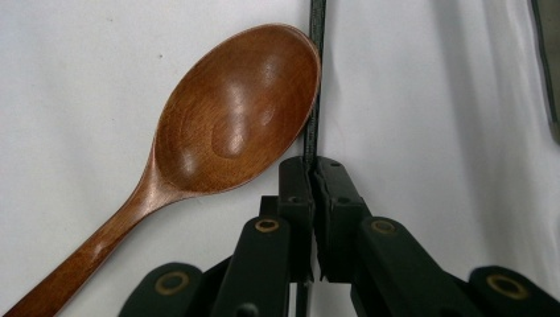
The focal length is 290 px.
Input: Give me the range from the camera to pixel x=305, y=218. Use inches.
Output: 3
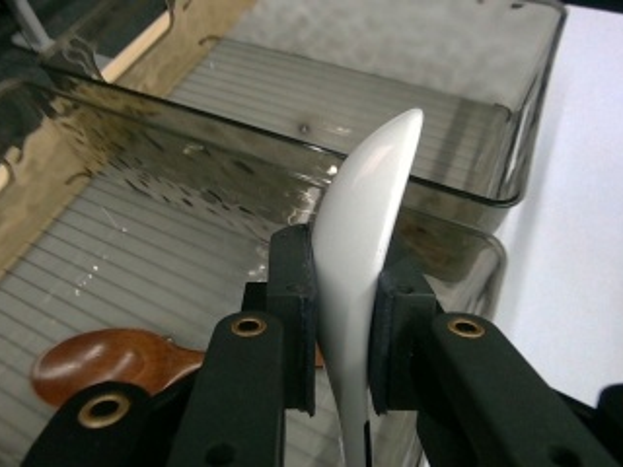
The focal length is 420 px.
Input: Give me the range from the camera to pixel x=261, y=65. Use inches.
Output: 13
